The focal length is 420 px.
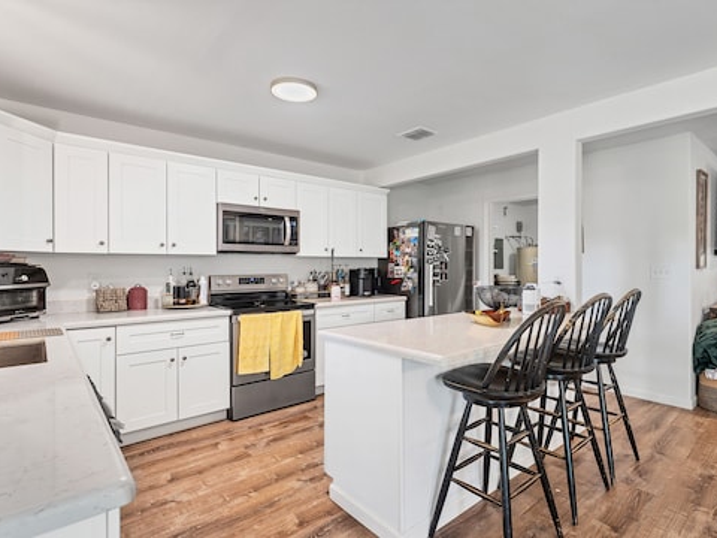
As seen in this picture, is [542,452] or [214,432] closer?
[542,452]

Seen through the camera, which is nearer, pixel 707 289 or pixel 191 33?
pixel 191 33

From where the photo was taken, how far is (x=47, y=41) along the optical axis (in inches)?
94.8

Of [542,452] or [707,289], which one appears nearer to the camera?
[542,452]

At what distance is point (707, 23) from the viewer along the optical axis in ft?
6.27

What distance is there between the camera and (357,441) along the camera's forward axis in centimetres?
206

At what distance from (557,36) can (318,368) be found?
3134 millimetres

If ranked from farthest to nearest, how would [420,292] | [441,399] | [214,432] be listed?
1. [420,292]
2. [214,432]
3. [441,399]

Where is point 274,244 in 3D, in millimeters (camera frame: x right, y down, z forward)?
(-775, -233, 4094)

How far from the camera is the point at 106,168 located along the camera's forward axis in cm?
331

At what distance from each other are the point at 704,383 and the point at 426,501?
2.95m

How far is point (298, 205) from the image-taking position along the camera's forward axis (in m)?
4.26

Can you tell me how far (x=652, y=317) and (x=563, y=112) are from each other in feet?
6.65

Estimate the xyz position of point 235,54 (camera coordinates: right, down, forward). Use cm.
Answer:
(-68, -121, 247)

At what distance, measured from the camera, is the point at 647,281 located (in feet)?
11.9

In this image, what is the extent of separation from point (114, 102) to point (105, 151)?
36 centimetres

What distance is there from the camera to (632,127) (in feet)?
8.91

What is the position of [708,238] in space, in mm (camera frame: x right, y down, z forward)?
(3456, -302, 3822)

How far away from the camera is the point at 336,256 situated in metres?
4.57

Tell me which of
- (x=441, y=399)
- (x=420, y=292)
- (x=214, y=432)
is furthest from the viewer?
(x=420, y=292)

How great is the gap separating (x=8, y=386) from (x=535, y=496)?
7.39ft

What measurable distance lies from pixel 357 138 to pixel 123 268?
2255 millimetres

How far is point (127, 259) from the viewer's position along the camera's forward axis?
145 inches
